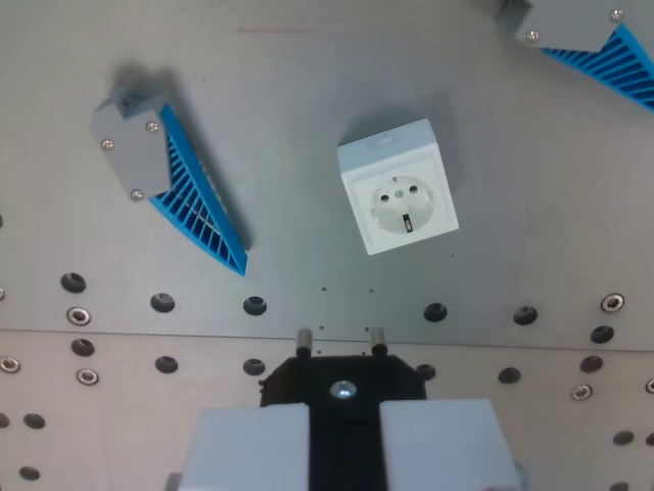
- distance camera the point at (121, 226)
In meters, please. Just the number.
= 0.439
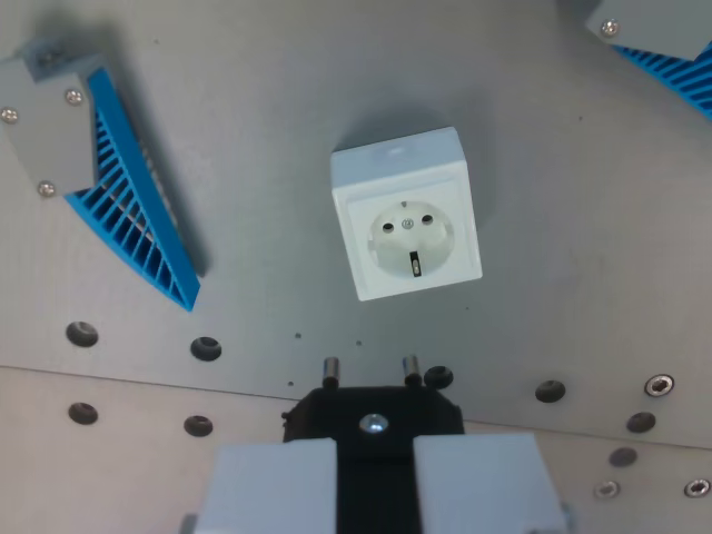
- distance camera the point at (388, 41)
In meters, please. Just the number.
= 0.312
